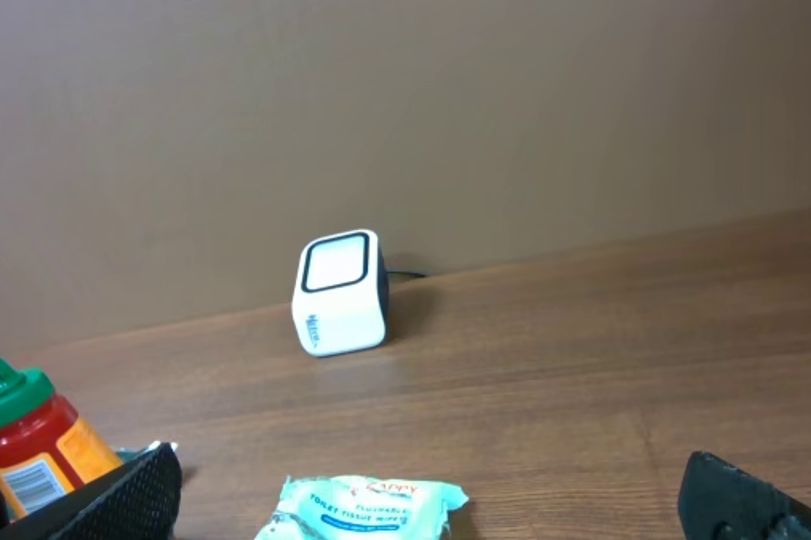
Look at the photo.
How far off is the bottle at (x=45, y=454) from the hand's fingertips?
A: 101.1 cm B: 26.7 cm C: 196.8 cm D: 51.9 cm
B: 26.7 cm
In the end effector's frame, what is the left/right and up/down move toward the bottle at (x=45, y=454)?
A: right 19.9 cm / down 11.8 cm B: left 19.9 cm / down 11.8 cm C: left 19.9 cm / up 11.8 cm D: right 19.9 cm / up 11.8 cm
B: left 19.9 cm / down 11.8 cm
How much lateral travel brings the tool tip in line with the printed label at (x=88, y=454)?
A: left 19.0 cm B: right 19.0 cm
A: left 19.0 cm
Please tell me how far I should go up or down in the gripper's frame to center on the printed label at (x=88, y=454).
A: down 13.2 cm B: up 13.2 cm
A: down 13.2 cm
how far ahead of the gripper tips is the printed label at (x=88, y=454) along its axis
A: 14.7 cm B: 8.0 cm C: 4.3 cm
A: 14.7 cm
